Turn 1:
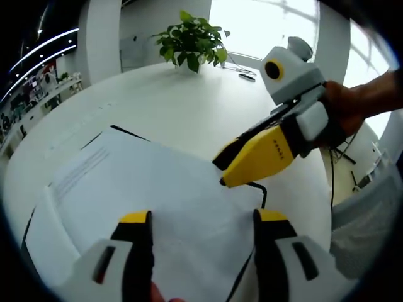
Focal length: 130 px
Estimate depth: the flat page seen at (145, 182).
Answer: 0.147 m
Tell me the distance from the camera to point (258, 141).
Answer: 0.080 m
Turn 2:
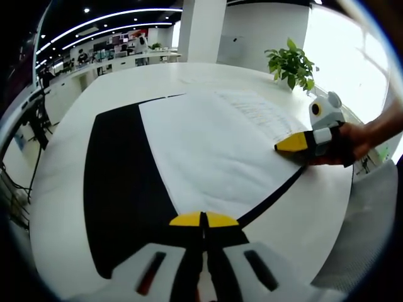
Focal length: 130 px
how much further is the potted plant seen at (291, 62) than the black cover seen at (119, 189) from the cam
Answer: 0.439 m
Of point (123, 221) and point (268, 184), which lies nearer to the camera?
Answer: Point (123, 221)
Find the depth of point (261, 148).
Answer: 0.195 m
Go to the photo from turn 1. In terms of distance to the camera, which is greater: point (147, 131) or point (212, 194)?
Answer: Point (147, 131)
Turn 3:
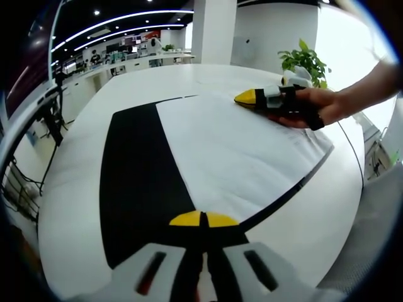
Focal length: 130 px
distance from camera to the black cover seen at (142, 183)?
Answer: 0.142 m
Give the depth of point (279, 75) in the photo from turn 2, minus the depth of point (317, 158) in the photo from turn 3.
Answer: 0.471 m
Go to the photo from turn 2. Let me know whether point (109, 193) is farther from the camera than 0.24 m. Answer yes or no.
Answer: No
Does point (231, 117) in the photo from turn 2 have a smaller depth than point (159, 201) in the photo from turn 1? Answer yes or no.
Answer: No
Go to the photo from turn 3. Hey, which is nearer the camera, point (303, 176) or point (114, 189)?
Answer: Point (114, 189)
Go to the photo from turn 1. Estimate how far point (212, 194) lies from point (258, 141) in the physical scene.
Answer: 0.085 m
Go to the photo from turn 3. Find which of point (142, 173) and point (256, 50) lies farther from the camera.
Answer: Point (256, 50)
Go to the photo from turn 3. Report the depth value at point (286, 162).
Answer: 0.170 m
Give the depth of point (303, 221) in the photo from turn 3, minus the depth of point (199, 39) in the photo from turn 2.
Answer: -1.864 m
